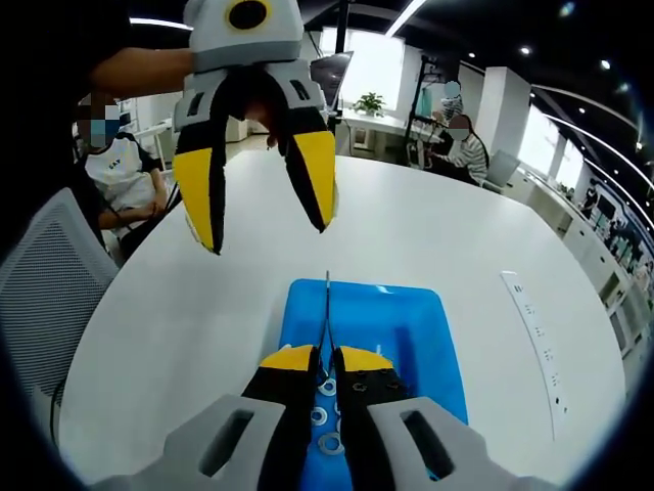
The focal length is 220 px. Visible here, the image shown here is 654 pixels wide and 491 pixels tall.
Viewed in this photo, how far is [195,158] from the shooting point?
0.257 ft

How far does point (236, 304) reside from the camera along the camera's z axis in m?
0.196

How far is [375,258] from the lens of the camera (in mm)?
272

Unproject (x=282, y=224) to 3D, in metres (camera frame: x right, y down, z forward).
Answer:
(-0.067, -0.037, 0.307)

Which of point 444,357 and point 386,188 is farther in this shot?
point 386,188

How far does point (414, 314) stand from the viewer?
6.92 inches

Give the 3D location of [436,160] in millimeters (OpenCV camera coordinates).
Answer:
(1104, -918, 1865)

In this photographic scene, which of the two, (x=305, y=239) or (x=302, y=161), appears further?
(x=305, y=239)

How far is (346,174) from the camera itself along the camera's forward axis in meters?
0.490

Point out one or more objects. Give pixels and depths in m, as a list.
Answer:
- container (414, 327): 0.178 m

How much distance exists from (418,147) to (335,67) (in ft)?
5.398

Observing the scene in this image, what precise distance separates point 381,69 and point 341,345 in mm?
4370

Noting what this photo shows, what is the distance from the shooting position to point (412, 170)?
0.599 metres

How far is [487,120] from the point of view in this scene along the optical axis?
2.521 meters

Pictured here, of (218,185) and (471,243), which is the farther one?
(471,243)

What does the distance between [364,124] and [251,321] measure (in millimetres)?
2082

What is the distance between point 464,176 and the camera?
5.224 ft

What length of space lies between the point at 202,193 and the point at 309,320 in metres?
0.141
